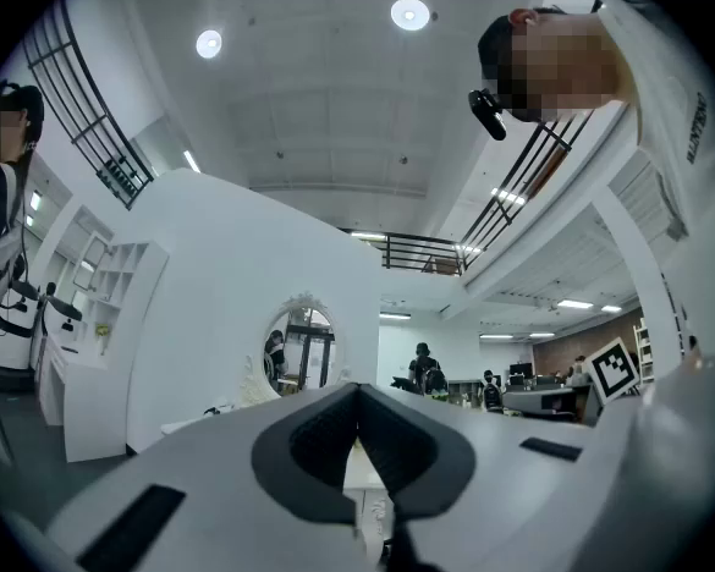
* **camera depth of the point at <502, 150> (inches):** 127
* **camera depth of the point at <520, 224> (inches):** 80
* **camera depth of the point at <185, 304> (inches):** 44
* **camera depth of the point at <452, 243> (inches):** 143
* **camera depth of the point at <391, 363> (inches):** 142
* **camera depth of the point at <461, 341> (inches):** 155
